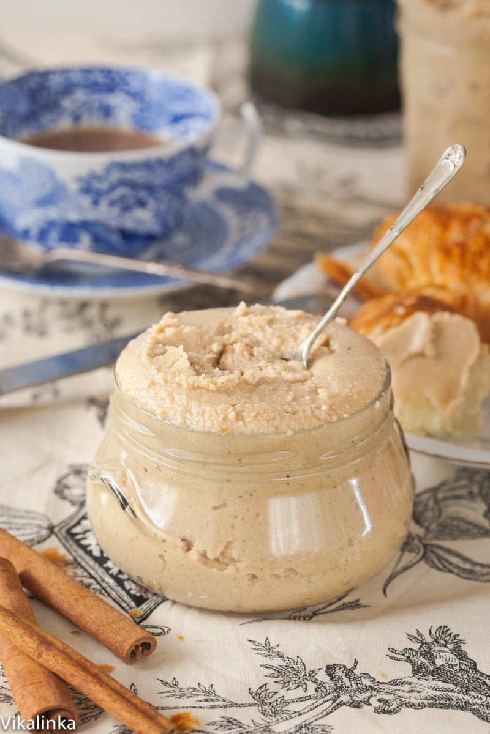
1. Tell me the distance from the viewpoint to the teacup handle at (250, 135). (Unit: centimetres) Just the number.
62.4
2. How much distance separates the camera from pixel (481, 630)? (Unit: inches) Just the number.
13.8
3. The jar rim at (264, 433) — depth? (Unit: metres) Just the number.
0.328
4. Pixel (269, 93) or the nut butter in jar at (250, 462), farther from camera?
pixel (269, 93)
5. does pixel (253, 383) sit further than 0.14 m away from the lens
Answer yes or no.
yes
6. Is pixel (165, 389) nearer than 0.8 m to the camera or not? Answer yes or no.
yes
